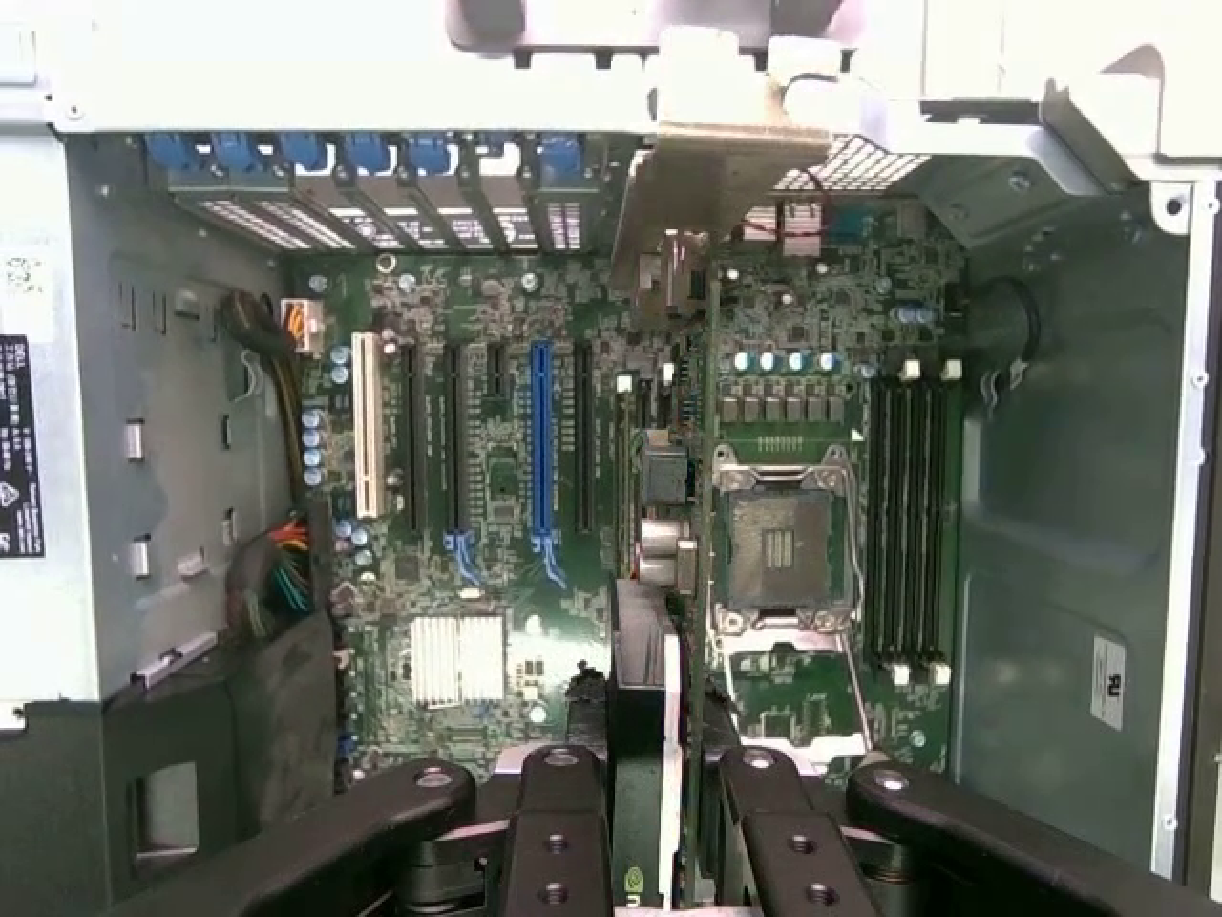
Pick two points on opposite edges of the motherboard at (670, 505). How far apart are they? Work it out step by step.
True size ≈ 30.4 cm
Edge pixels: (334, 534), (956, 481)
Apparent size = √((956 − 334)² + (534 − 481)²) = 624 px
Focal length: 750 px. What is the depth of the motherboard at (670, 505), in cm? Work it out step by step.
Depth = focal length × true size ÷ apparent size = 750 × 30.4 ÷ 624 = 36.5 cm
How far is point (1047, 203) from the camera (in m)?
0.24
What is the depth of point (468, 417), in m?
0.36
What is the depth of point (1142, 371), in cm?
23.9
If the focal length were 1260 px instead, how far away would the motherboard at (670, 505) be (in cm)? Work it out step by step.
Depth = focal length × true size ÷ apparent size = 1260 × 30.4 ÷ 624 = 61.4 cm
